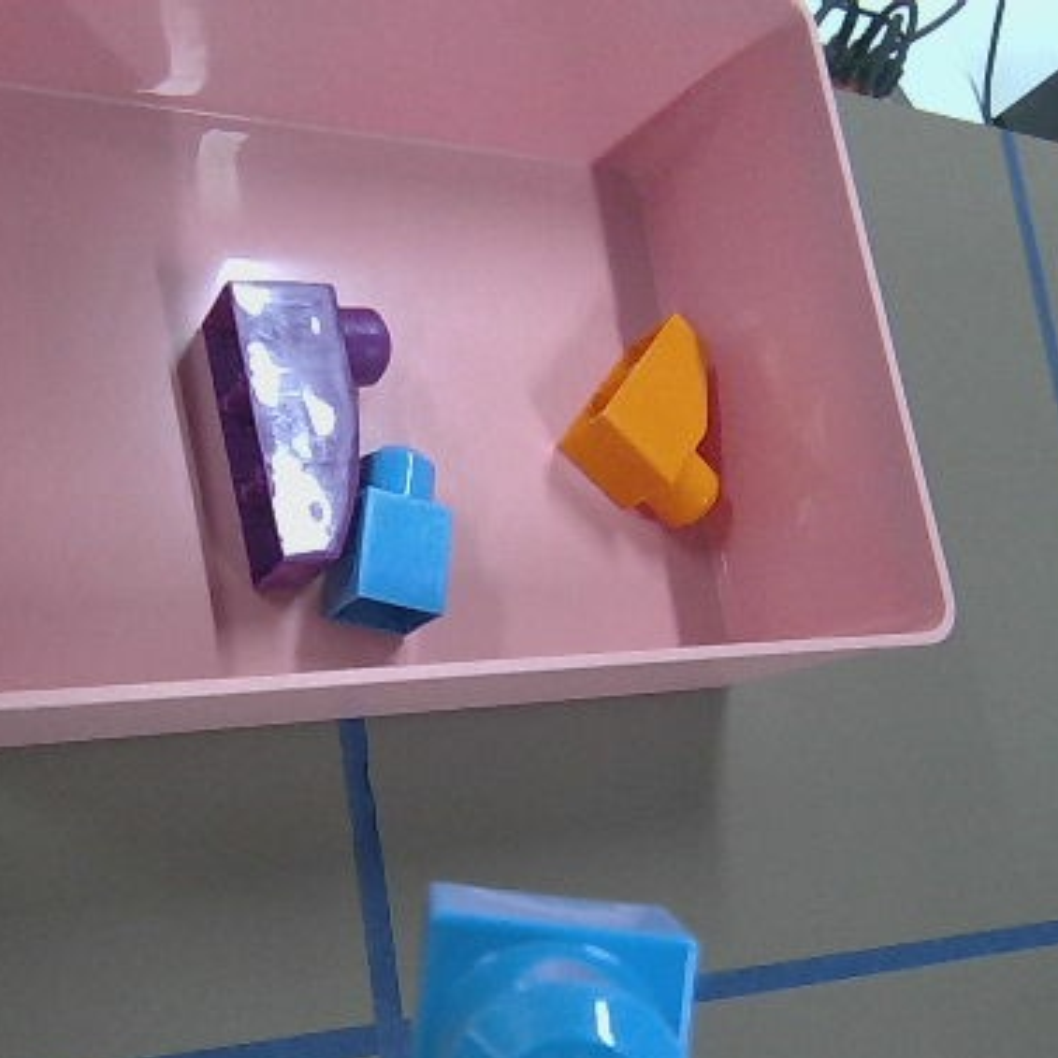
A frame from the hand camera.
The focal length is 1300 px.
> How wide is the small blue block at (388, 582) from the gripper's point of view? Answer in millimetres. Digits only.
33
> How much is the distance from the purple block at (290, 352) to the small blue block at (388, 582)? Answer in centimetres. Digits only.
8.1
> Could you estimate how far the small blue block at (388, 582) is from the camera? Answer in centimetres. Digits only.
41.8
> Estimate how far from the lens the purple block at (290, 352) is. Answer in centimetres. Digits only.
42.2
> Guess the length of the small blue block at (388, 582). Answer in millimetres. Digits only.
60
